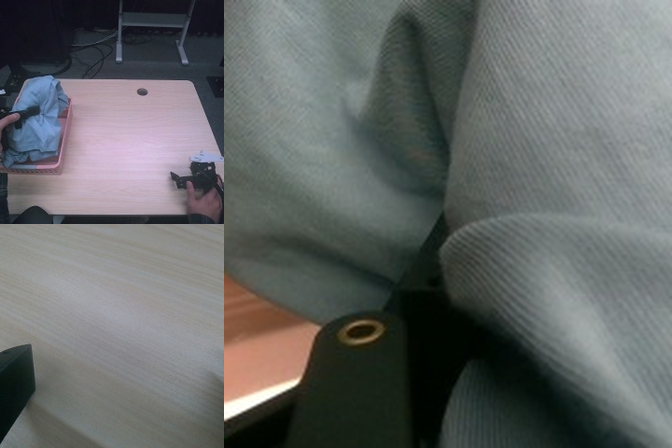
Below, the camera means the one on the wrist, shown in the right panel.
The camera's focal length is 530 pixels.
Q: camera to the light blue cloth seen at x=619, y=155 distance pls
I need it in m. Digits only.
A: 0.062
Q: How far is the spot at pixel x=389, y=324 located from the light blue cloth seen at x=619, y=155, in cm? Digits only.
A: 3.9
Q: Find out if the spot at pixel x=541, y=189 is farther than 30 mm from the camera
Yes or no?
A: Yes.
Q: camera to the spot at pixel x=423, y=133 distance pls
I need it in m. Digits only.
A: 0.094
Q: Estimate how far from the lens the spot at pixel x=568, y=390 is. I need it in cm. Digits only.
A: 5.9
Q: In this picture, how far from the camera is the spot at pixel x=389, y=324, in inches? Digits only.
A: 3.0
